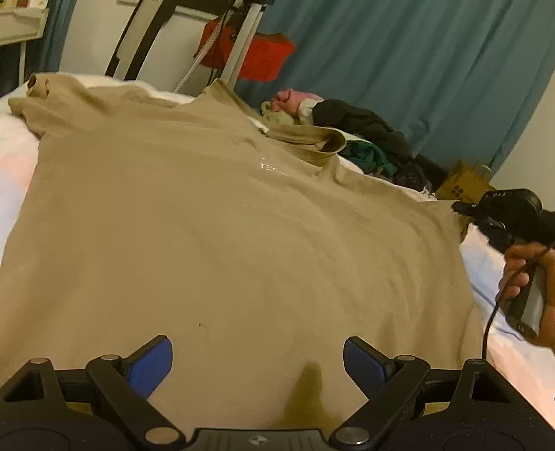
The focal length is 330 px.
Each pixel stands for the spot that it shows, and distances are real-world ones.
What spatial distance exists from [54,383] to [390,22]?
5.751 ft

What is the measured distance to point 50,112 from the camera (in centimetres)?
29.3

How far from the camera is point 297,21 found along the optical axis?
4.301 ft

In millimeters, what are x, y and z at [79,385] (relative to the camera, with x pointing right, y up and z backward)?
(-59, -46, -74)

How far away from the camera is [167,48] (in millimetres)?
1463

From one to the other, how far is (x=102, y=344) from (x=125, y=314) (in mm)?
24

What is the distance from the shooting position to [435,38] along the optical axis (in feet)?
4.387

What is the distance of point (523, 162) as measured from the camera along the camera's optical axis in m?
1.633

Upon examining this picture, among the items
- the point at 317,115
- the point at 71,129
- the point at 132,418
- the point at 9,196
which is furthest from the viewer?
the point at 317,115

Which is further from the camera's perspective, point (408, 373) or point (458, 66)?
point (458, 66)

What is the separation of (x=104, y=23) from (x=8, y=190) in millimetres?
1835

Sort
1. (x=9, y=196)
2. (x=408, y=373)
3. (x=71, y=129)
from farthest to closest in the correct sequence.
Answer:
(x=71, y=129) → (x=9, y=196) → (x=408, y=373)

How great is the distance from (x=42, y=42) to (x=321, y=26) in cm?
155.0

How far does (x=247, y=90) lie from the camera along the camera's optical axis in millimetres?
1468

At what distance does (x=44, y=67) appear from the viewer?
1.399 meters

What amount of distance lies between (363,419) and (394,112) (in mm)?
1733

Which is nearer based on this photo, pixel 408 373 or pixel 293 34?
pixel 408 373

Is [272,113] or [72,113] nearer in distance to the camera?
[72,113]

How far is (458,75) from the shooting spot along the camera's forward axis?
143.0cm

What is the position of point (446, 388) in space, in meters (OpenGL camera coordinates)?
(0.053, -0.048, -0.081)

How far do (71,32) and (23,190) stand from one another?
192.5cm

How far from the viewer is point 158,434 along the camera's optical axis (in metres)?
0.055

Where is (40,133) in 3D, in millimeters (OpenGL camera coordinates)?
(-254, 110, -275)
